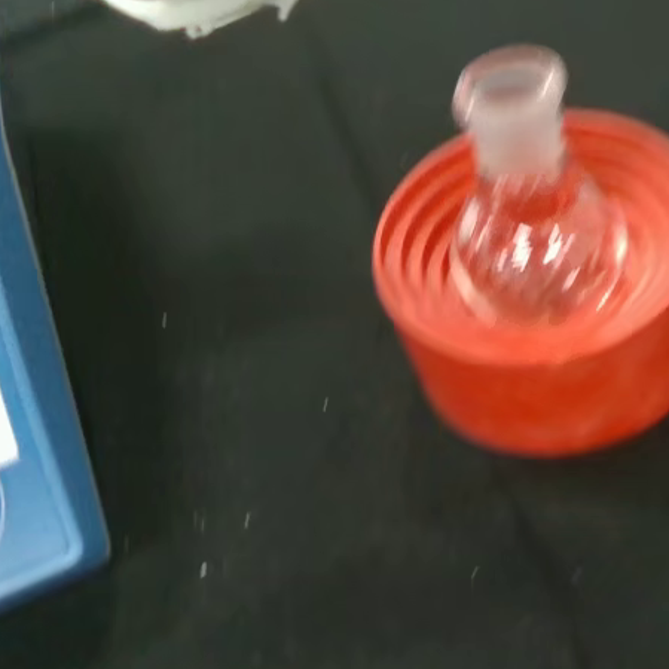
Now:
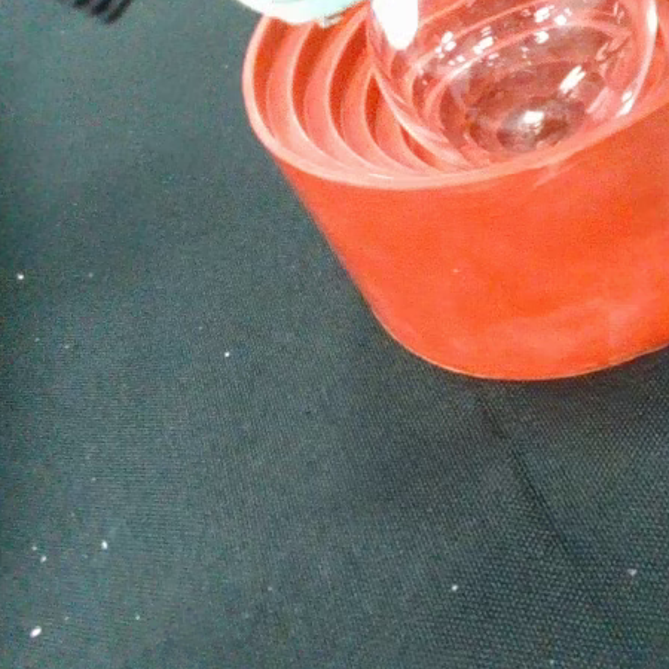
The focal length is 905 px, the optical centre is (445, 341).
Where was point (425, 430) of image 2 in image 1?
[459, 474]
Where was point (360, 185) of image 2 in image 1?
[453, 343]
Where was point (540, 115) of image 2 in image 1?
[552, 298]
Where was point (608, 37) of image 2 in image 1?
[598, 263]
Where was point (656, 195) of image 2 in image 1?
[615, 369]
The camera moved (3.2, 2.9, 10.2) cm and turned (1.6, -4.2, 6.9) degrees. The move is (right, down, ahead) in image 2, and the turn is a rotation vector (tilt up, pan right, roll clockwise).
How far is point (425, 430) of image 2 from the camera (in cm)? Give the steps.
In image 1: (459, 474)
Lens distortion: small
Corrected for the turn = (459, 474) rotated by (-1.6, 4.2, -6.9) degrees = (543, 494)
Parallax in x = 543 − 425 = 118 px
Pixels from centre = 543 − 445 = 98 px
Depth = (focal length × move right − pixels from centre × move ahead) / parallax = (905 × 3.2 − 98 × 10.2) / 118 = (2896 − 999.6) / 118 = 1896.4 / 118 = 16.1 cm
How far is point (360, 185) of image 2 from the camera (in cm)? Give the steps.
In image 1: (453, 343)
Lens distortion: small
Corrected for the turn = (453, 343) rotated by (-1.6, 4.2, -6.9) degrees = (521, 363)
Parallax in y = 363 − 185 = 178 px
Pixels from centre = 363 − 341 = 22 px
Depth = (focal length × move down − pixels from centre × move ahead) / parallax = (905 × 2.9 − 22 × 10.2) / 178 = (2624.5 − 224.4) / 178 = 2400.1 / 178 = 13.5 cm
